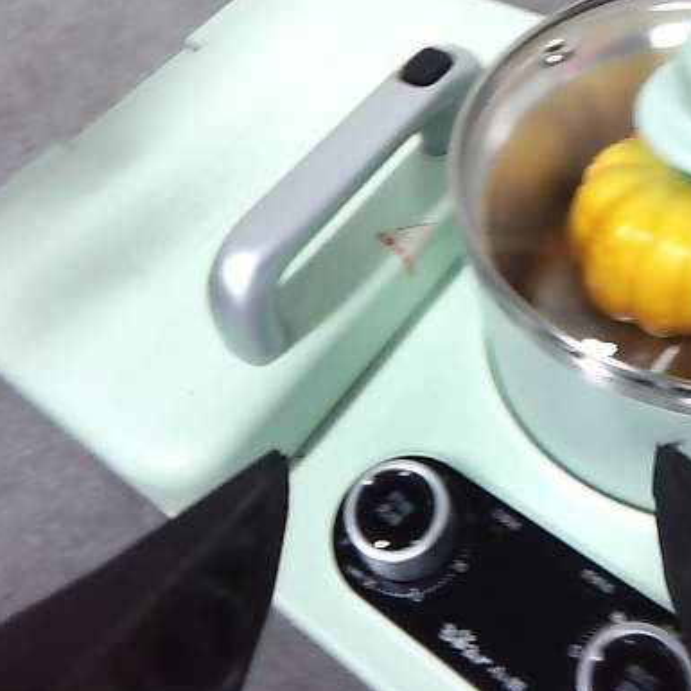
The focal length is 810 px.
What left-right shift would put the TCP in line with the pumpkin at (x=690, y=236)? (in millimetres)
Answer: From here, 73 mm to the right.
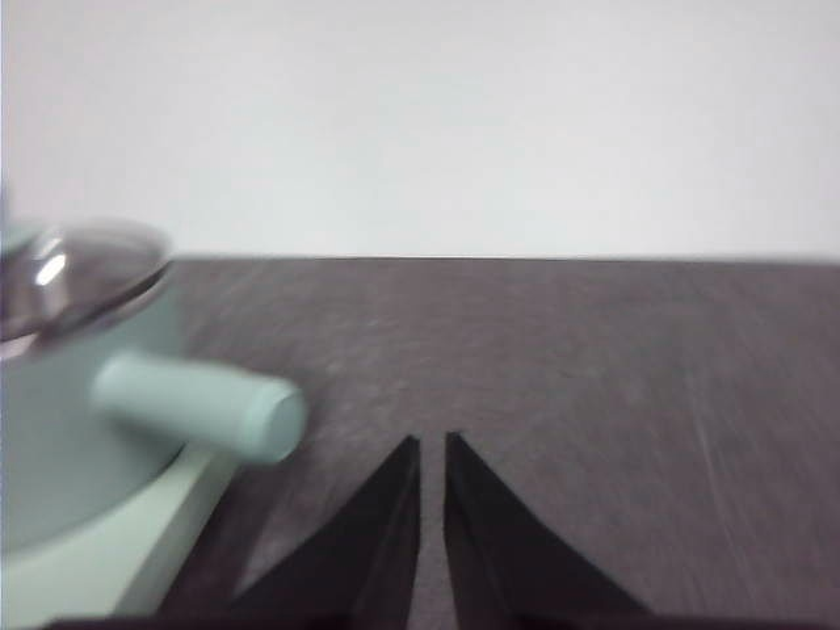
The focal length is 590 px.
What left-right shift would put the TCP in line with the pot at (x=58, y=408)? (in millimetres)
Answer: From here, 148 mm to the left.
